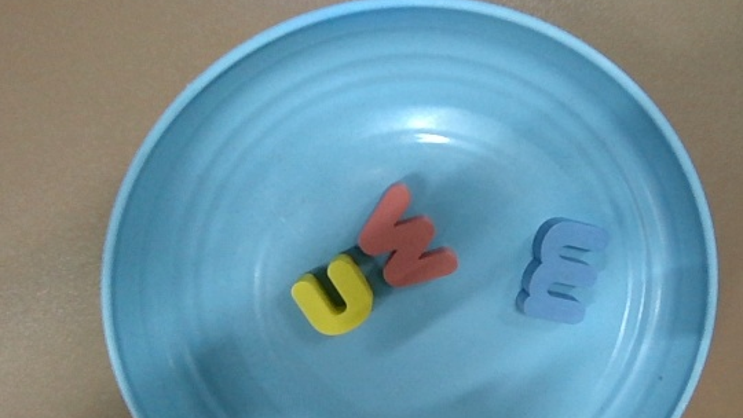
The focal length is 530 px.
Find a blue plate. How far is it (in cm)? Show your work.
Pixel: (207, 190)
Edge pixels: (102, 283), (717, 283)
Size in the image = 717 − 102 = 615 px
True size ≈ 19.4 cm
Distance = focal length × true size ÷ size in the image = 530 × 19.4 ÷ 615 = 16.7 cm
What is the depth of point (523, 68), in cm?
16.4
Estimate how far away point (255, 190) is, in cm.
17.5
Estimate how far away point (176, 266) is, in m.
0.17
